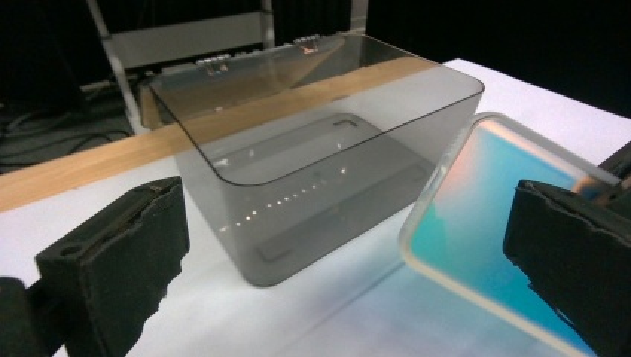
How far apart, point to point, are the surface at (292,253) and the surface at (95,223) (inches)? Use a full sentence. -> The distance of the surface at (292,253) from the surface at (95,223) is about 6.4 inches.
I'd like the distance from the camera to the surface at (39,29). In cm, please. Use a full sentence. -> The distance between the lens and the surface at (39,29) is 117.6 centimetres.
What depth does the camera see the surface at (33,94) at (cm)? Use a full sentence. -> Looking through the camera, the surface at (33,94) is about 134.2 centimetres away.
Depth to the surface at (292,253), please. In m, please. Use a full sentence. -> The surface at (292,253) lies at roughly 0.220 metres from the camera.
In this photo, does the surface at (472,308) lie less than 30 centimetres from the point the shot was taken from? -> Yes
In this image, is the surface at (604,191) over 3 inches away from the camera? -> Yes
